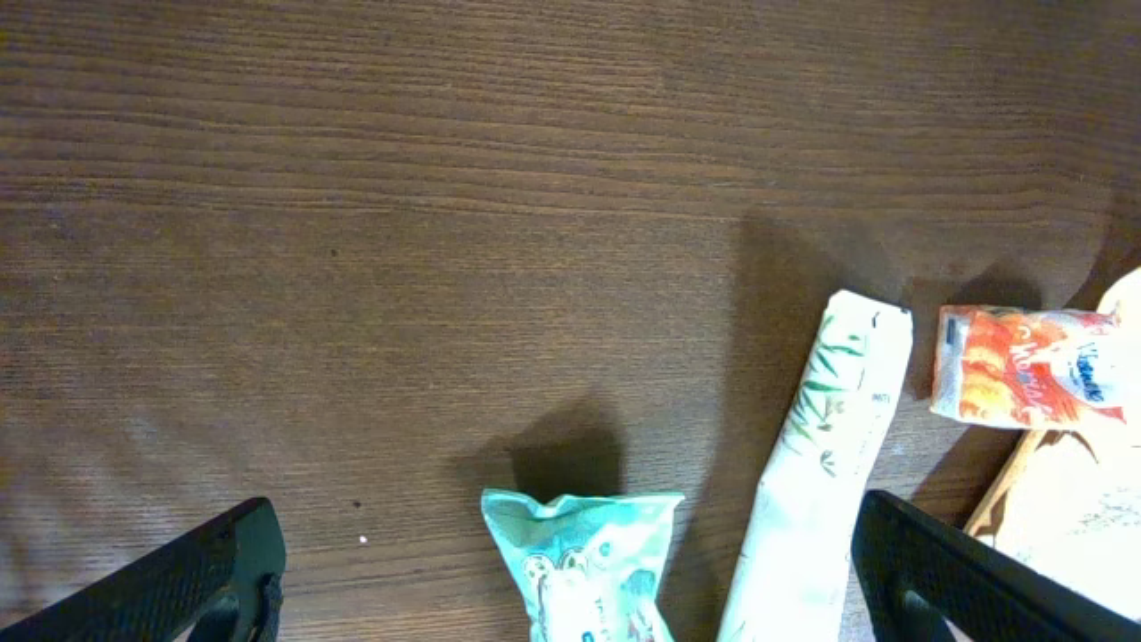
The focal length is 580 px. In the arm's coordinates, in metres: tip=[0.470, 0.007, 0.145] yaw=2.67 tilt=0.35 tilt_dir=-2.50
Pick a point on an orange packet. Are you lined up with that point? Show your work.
Orange packet: pixel (1031, 373)
Where the gripper would land: (510, 348)
Gap right in the image ≈ 0.230 m
Gap up in the image ≈ -0.009 m
Image right, in the arm's axes = (cos(yaw), sin(yaw)) = (cos(2.67), sin(2.67)) = (-0.891, 0.454)
Image up, in the arm's axes = (-sin(yaw), cos(yaw)) = (-0.454, -0.891)
Move = gap right × image right + gap up × image up = 0.230 × (-0.891, 0.454) + (-0.009) × (-0.454, -0.891) = (-0.201, 0.112) m
Target = tip + move = (0.470, 0.007) + (-0.201, 0.112) = (0.269, 0.119) m
Length of the move = √((-0.201)² + 0.112²) = 0.230 m
Lined up (within 0.02 m)? 0.230 ≥ 0.02, so no
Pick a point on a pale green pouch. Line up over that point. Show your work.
Pale green pouch: pixel (583, 544)
Where the gripper would land: (510, 348)
Gap right in the image ≈ 0.027 m
Gap up in the image ≈ -0.073 m
Image right, in the arm's axes = (cos(yaw), sin(yaw)) = (cos(2.67), sin(2.67)) = (-0.891, 0.454)
Image up, in the arm's axes = (-sin(yaw), cos(yaw)) = (-0.454, -0.891)
Move = gap right × image right + gap up × image up = 0.027 × (-0.891, 0.454) + (-0.073) × (-0.454, -0.891) = (0.009, 0.077) m
Target = tip + move = (0.470, 0.007) + (0.009, 0.077) = (0.479, 0.084) m
Length of the move = √(0.009² + 0.077²) = 0.078 m
Lined up before moving (within 0.02 m)? 0.078 ≥ 0.02, so no
